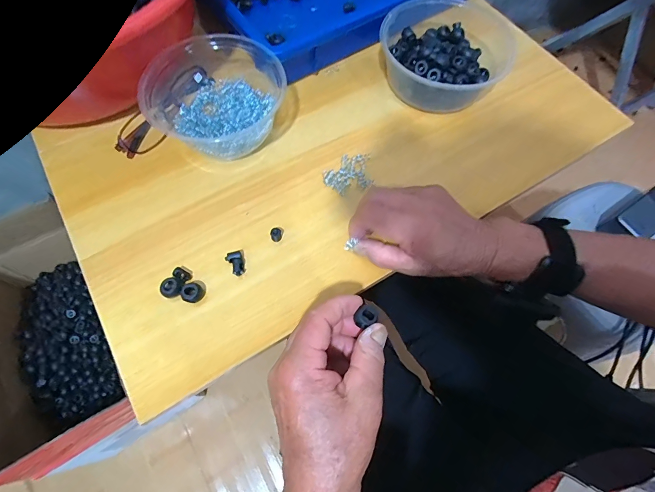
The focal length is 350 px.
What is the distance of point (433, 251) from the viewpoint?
28.6 centimetres

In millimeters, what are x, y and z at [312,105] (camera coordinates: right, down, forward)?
(-18, -164, 407)

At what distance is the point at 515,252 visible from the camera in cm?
28.8

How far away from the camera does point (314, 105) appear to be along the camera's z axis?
0.407m

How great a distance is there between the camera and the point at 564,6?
3.955 ft

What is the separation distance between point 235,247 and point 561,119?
40.4 cm

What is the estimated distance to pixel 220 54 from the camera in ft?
1.409

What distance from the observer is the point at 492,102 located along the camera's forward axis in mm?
416

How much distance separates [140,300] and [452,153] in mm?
348

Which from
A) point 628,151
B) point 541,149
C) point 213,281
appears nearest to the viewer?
point 213,281

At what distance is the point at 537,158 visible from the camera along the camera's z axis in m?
0.389

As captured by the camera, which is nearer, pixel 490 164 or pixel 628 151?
pixel 490 164

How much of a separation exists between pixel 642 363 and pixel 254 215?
1.871ft

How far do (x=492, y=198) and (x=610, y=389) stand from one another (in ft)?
0.758

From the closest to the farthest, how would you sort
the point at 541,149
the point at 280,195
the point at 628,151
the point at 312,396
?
the point at 312,396 < the point at 280,195 < the point at 541,149 < the point at 628,151

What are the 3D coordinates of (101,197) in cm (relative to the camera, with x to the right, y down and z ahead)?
(-22.2, -4.7, 34.3)

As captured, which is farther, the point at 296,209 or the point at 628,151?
the point at 628,151

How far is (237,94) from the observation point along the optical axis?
37.9cm

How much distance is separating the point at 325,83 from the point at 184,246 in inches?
10.06

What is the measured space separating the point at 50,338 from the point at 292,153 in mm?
543

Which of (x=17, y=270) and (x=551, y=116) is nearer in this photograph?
(x=551, y=116)

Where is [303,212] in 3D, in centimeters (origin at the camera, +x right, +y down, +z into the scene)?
(-2.4, -3.3, 34.5)

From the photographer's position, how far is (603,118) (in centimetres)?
41.5
